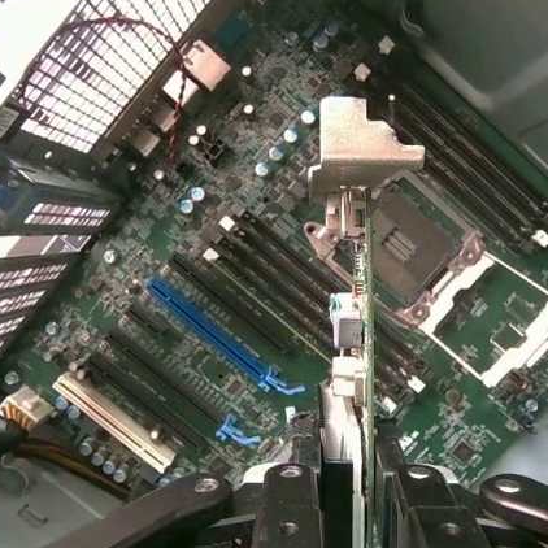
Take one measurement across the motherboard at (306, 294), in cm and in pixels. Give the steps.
True size ≈ 29.2 cm
Edges: (140, 161), (503, 451)
Apparent size = √((503 - 140)² + (451 - 161)²) = 465 px
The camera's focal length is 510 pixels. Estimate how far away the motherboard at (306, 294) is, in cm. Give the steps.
Depth = focal length · true size / apparent size = 510 · 29.2 / 465 = 32.0 cm
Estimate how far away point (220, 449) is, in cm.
32.6
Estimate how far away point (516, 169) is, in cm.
31.0
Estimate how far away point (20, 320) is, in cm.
30.0
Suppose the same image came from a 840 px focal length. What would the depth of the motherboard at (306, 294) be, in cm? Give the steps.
Depth = focal length · true size / apparent size = 840 · 29.2 / 465 = 52.7 cm
